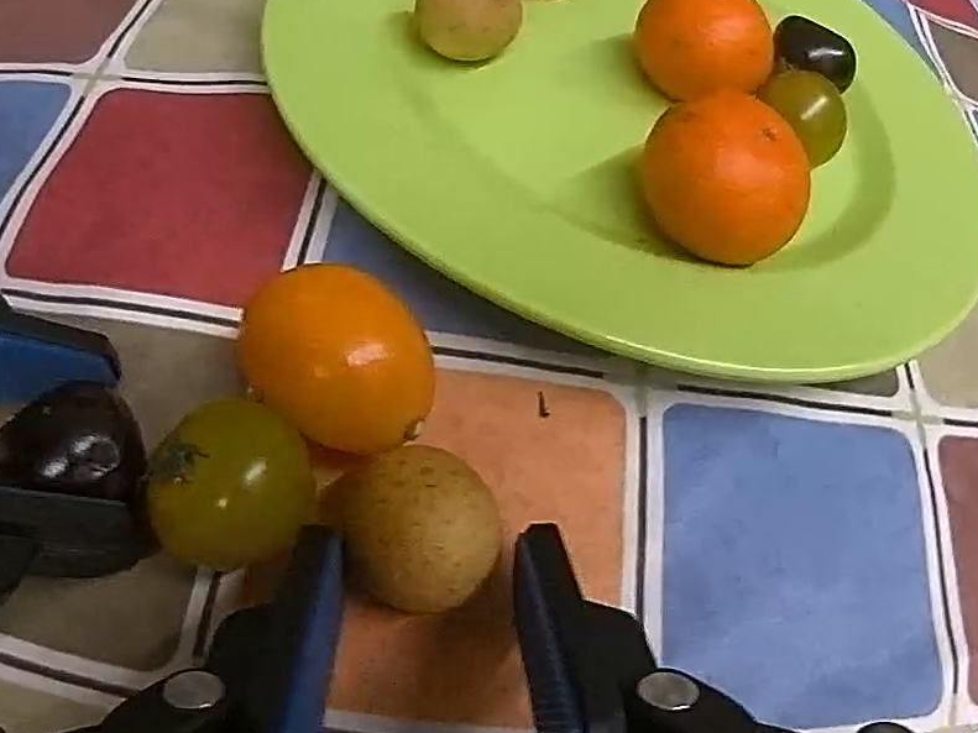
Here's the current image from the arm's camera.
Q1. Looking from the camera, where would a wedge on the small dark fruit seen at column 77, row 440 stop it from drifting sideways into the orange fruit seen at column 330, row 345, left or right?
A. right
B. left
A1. A.

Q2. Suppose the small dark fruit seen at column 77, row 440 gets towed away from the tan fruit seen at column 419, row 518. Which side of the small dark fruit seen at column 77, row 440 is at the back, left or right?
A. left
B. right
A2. B.

